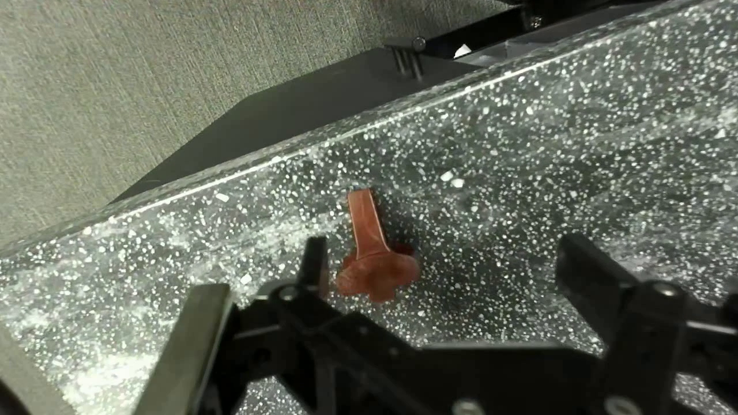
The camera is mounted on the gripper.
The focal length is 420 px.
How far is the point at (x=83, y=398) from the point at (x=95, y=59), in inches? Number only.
37.0
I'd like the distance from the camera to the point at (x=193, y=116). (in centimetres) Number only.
101.1
